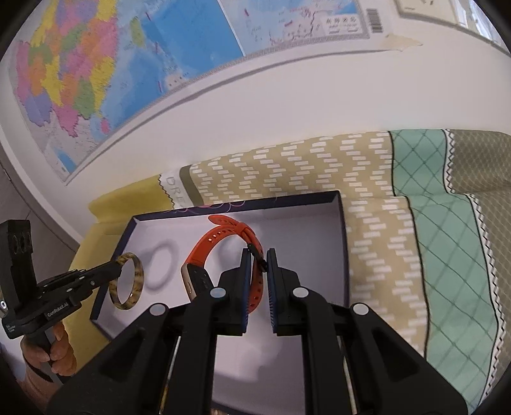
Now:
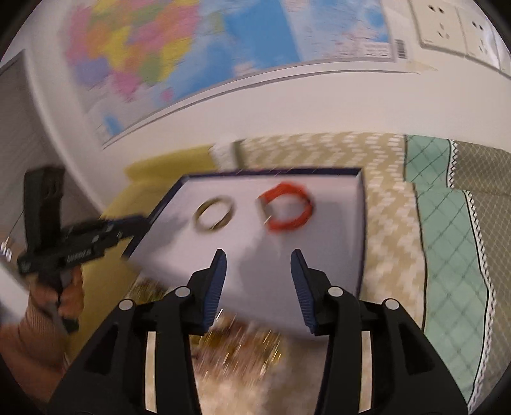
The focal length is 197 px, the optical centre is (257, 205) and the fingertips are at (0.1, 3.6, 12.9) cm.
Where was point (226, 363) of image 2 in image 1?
out of view
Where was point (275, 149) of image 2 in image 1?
[228, 171]
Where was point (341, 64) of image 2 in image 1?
[296, 50]
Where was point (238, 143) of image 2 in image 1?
[187, 169]
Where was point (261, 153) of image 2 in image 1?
[212, 179]
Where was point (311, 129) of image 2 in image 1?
[270, 141]
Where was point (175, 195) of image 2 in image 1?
[129, 240]
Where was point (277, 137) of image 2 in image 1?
[230, 156]
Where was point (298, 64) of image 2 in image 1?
[238, 60]
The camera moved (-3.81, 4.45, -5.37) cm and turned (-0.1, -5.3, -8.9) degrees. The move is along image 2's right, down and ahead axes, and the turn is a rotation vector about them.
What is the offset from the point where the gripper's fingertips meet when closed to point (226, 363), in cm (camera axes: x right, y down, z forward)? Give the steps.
Match in image 1: out of view, so can't triangulate
Depth ≈ 13.4 cm
Right of the camera ≈ -2.8 cm
Down from the camera ≈ 14.4 cm
From the fingertips = (right, down, depth) - fingertips = (-2.8, 14.4, 13.4) - (0.1, 3.6, 12.9) = (-2.9, 10.8, 0.5) cm
Would the fingertips close on that exact spot? no
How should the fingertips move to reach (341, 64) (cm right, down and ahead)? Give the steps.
Match in image 1: (296, 50)
Lens distortion: too large to triangulate
Depth ≈ 19.8 cm
Right of the camera ≈ 11.5 cm
Down from the camera ≈ -19.1 cm
From the fingertips = (right, down, depth) - fingertips = (11.5, -19.1, 19.8) - (0.1, 3.6, 12.9) = (11.4, -22.7, 6.9) cm
Would the fingertips close on that exact spot? no
